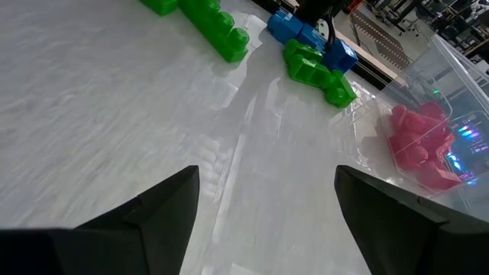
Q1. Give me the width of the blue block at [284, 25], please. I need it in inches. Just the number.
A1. 2.4

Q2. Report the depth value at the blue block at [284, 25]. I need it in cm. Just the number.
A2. 45.7

